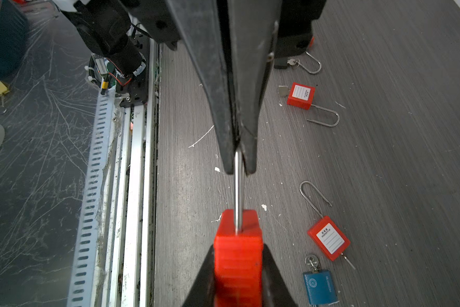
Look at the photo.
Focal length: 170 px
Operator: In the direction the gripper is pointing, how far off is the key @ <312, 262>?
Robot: 10.3 cm forward.
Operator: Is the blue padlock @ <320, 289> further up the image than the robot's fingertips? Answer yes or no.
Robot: No.
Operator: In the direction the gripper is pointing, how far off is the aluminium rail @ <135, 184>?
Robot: 21.0 cm forward.
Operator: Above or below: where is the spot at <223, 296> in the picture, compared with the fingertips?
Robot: The spot at <223, 296> appears below the fingertips in the picture.
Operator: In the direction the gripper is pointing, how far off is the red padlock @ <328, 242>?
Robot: 11.0 cm forward.
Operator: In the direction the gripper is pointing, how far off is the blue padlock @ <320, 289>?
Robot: 7.5 cm forward.
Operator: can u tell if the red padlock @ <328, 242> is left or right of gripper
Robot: Pretty sure it's right.
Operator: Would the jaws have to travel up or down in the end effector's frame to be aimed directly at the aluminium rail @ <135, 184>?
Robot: Move down.
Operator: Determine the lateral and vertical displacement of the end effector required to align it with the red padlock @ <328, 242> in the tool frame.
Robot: It's 13.5 cm right and 13.8 cm down in the gripper's frame.
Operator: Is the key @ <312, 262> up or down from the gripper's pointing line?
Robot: In the gripper's frame, the vertical direction toward the key @ <312, 262> is down.
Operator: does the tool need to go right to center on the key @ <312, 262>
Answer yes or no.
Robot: yes
